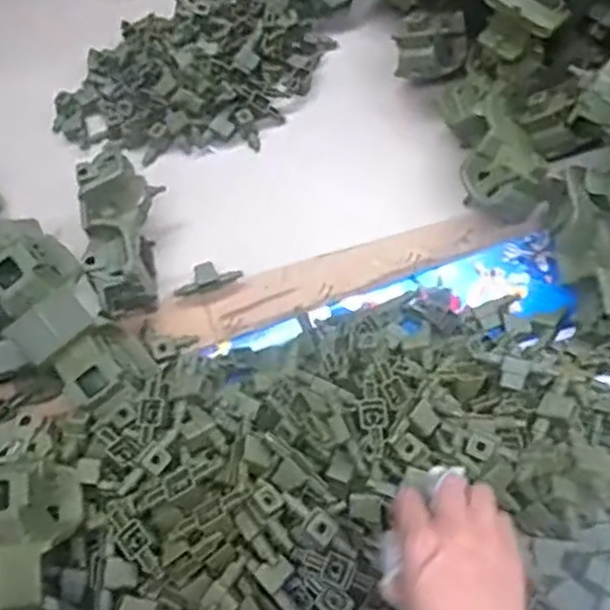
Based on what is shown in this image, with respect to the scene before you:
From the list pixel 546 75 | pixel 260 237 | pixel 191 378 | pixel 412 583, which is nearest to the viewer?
pixel 412 583

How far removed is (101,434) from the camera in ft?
1.896

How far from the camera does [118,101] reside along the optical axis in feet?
2.746

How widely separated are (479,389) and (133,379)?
29.1 cm

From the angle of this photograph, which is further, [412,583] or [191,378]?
[191,378]

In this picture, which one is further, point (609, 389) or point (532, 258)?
point (532, 258)

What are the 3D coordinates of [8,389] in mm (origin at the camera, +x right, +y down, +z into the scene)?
(-271, 77, 643)

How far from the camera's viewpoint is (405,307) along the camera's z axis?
67.0 centimetres

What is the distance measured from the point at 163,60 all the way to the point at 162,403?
45.2 cm

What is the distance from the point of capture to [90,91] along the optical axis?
0.865 meters

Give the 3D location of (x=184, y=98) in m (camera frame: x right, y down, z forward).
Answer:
(-0.137, -0.236, 0.807)

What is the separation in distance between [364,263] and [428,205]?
0.311m

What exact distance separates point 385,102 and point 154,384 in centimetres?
52.7

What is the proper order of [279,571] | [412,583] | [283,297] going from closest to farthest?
[412,583] < [279,571] < [283,297]

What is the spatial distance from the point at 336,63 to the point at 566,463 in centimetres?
57.1

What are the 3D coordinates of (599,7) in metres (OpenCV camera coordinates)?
(0.299, -0.302, 0.711)

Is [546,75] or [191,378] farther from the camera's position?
[546,75]

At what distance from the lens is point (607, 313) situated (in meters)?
0.599

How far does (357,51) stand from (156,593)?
2.222 ft

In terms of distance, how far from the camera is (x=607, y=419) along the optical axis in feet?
1.851

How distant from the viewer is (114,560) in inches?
19.73

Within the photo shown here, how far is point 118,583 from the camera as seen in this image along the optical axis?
1.640 feet

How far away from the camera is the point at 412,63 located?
0.794 metres
